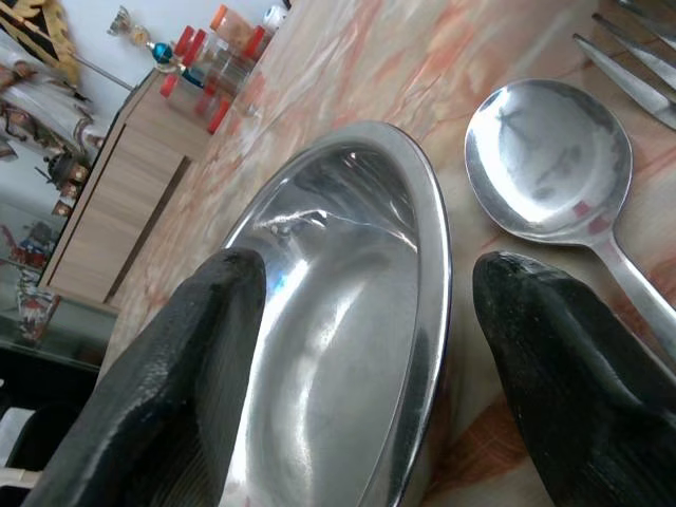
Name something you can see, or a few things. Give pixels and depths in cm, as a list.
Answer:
- spoon (555, 170): 11.1 cm

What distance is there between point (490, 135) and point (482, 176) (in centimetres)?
1.3

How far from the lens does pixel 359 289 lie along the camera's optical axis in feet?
0.59

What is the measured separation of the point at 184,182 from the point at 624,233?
115.7 centimetres

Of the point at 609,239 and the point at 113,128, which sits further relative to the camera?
the point at 113,128

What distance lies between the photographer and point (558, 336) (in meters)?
0.07

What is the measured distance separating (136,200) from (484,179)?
1173mm

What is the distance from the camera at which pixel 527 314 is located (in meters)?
0.08

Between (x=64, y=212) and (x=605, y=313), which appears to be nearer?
(x=605, y=313)

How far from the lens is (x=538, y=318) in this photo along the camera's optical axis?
0.238ft

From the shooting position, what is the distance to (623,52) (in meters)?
0.12

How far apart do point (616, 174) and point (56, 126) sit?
5.061 ft

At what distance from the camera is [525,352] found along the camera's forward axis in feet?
0.26

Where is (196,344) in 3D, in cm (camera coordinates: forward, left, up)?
(6.1, 2.0, -1.4)

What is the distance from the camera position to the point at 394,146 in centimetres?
12.3

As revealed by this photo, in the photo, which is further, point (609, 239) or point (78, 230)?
point (78, 230)

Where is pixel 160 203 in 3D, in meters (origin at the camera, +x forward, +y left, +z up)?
(1.159, 0.487, 0.121)

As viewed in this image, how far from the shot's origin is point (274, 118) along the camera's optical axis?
463mm
